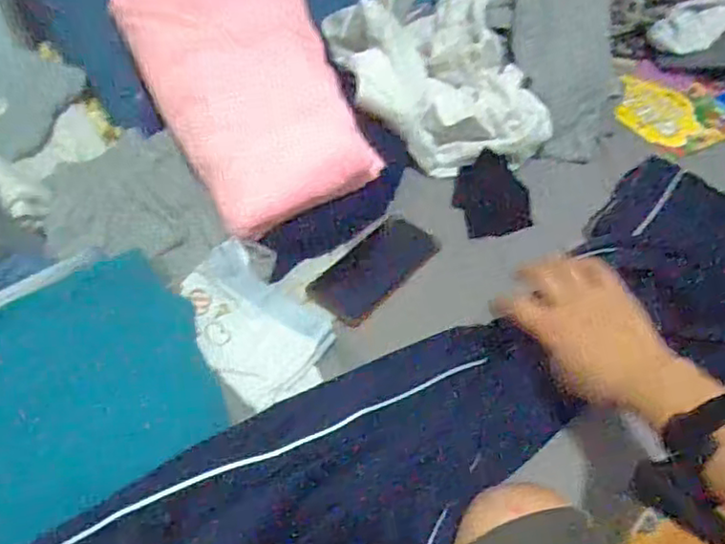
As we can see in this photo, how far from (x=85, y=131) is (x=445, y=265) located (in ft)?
1.501

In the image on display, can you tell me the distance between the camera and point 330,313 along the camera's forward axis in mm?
686

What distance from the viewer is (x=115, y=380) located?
23.92 inches

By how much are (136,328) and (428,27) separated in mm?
570

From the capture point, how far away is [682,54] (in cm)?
98.2

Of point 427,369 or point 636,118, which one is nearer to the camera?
point 427,369

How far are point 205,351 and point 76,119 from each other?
0.357m

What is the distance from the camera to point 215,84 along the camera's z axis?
0.686m

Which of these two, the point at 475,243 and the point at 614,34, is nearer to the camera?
the point at 475,243

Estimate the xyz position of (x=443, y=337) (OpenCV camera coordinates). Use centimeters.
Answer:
(8.2, 6.8, 65.2)

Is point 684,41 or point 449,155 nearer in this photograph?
point 449,155

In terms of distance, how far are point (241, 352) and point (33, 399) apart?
7.42 inches

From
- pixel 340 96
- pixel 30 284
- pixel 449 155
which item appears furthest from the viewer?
pixel 449 155

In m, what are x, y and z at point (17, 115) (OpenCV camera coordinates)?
(-0.396, -0.178, 0.768)

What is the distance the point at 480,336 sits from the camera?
64.1 cm

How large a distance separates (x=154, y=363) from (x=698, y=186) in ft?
2.070

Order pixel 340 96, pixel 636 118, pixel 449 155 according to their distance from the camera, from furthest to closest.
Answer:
pixel 636 118 > pixel 449 155 > pixel 340 96

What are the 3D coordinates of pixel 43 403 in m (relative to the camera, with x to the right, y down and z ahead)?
(-0.286, 0.119, 0.579)

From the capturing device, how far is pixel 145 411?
0.602 metres

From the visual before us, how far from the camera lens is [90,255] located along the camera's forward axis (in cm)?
67.3

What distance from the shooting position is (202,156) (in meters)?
0.695

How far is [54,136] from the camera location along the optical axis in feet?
2.554

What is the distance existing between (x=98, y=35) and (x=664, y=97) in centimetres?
78.6
